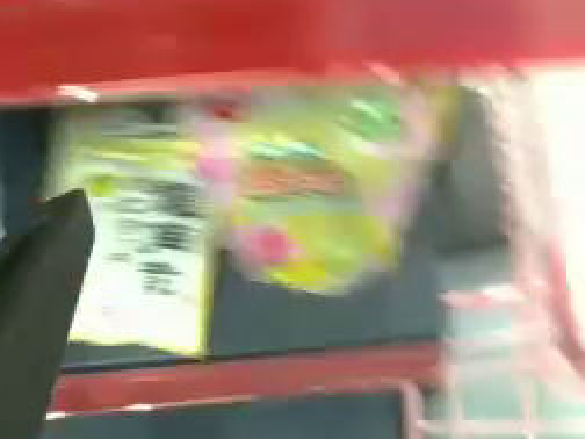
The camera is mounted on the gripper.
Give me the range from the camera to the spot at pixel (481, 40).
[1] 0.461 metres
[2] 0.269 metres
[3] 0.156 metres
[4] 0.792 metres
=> 2
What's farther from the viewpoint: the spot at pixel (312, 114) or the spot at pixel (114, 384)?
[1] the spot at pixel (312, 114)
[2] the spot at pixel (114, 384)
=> 2
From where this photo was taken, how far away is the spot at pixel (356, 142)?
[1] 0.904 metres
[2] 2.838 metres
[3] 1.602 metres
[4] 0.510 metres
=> 4
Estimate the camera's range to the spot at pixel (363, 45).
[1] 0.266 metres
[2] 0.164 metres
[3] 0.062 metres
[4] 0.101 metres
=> 1
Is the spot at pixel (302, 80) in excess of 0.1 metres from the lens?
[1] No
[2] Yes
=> 2
